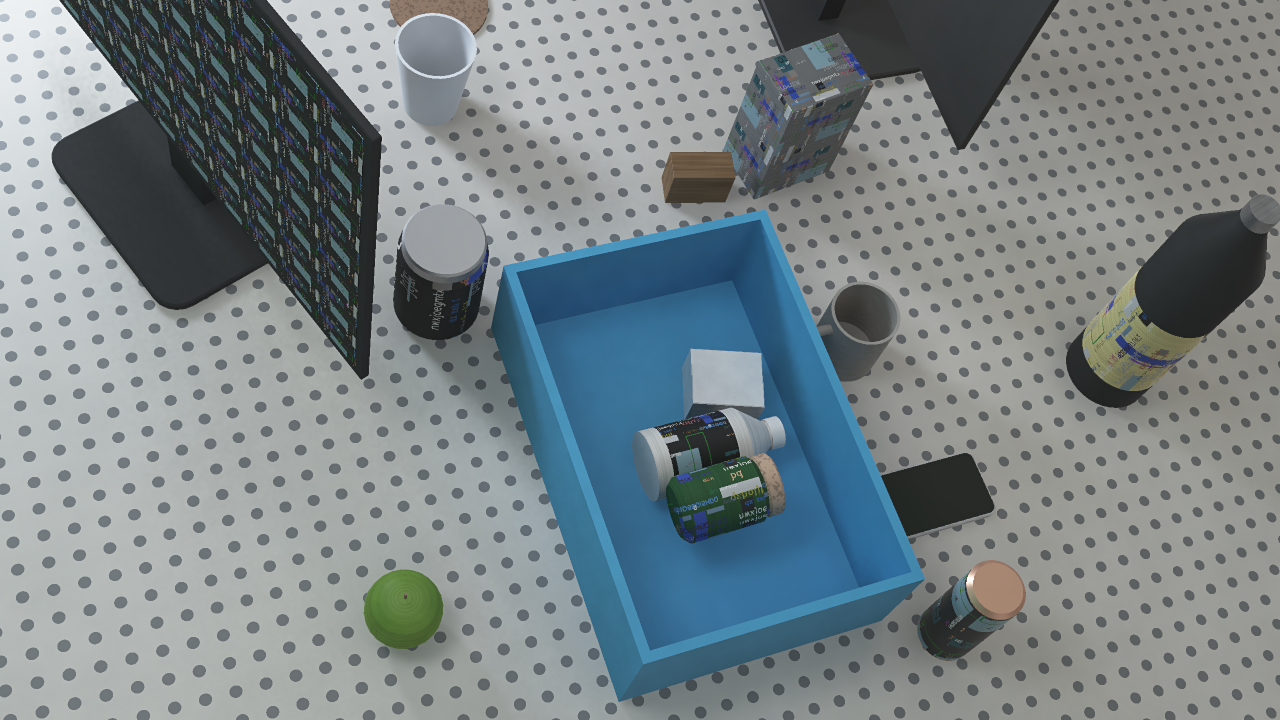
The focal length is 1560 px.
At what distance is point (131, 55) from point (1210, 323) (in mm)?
1001

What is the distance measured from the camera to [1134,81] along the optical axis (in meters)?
1.793

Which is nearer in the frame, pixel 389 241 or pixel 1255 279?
pixel 1255 279

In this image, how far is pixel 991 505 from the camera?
1.504 m

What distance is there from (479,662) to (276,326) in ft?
1.223

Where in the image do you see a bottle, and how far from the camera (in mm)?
[700,445], 1410 mm

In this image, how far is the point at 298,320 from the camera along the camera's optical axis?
1.470m

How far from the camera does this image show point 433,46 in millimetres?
1573

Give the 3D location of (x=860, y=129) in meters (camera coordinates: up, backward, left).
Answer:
(0.250, -1.691, -0.239)

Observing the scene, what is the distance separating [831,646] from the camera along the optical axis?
1.419 m

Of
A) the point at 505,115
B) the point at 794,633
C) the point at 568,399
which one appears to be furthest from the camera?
the point at 505,115

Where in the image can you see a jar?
(725, 497)

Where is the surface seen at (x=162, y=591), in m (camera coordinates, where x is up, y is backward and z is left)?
(-0.198, -1.334, 0.408)

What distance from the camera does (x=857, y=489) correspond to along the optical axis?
1.401 m

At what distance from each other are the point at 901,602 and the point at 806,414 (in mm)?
195

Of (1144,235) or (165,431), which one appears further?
(1144,235)

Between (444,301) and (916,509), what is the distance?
0.488 meters

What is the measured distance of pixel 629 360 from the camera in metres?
1.511

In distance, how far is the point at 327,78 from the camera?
3.447ft
